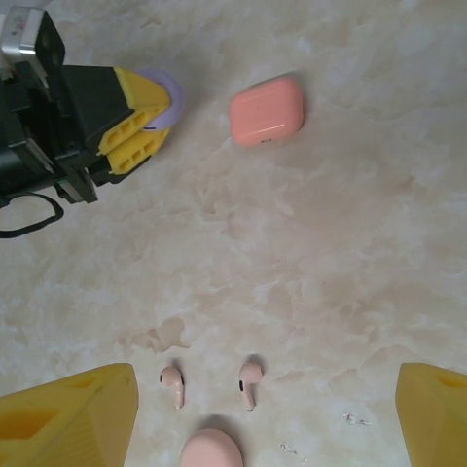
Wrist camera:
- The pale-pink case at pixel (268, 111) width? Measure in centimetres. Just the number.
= 6
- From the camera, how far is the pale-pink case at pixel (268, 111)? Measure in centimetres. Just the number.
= 28
